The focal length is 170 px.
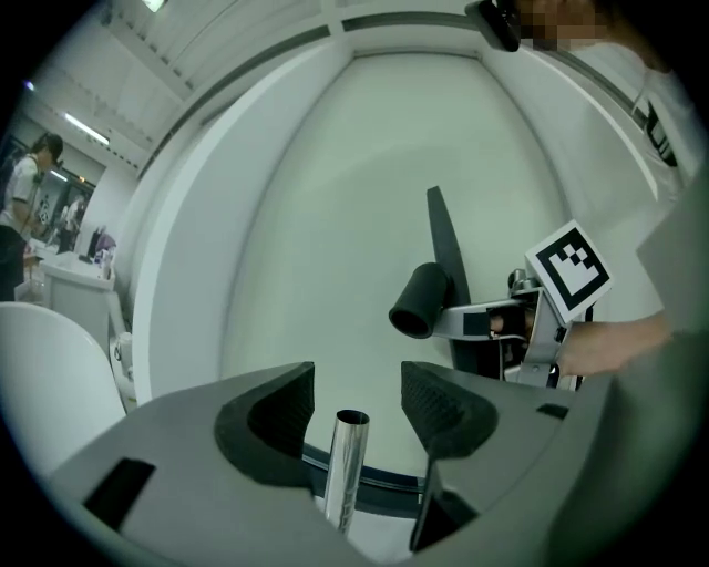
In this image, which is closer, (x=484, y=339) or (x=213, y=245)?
(x=484, y=339)

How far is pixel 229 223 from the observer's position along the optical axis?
0.34m

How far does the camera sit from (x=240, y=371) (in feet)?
1.00

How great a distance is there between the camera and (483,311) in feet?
0.38

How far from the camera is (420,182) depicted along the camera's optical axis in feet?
0.96

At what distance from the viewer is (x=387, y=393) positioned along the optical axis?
0.23 metres

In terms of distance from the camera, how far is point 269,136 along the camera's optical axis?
373 millimetres

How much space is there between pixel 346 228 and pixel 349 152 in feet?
0.74

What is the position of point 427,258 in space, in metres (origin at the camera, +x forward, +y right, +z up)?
(0.262, 0.118, 0.038)

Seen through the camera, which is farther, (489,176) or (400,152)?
(400,152)

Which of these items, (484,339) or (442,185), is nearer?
(484,339)

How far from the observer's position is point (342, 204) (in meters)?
0.32

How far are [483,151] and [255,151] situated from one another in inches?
23.05

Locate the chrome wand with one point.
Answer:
[345, 472]

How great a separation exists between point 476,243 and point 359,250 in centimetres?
20.7

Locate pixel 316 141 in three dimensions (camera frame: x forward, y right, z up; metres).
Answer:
(0.395, -0.114, 0.409)

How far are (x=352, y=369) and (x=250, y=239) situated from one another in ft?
1.21

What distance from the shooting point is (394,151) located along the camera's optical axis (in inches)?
12.81
